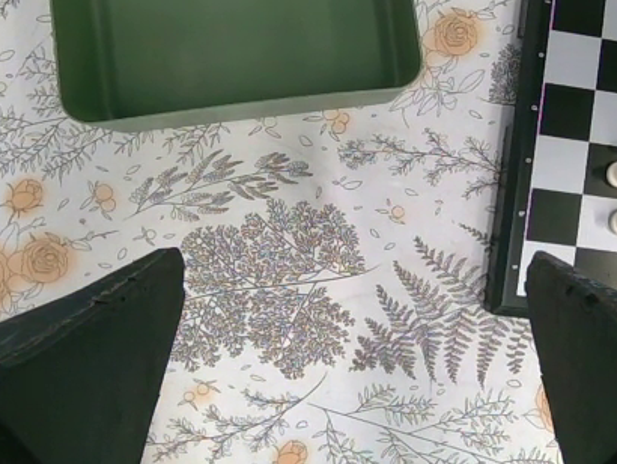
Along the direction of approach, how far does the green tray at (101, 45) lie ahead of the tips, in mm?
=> Something like 201 mm.
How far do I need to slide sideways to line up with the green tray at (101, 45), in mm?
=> 150 mm to the left, more or less.
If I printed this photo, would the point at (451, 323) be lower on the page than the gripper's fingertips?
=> Yes.
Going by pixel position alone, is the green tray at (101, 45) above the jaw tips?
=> Yes.
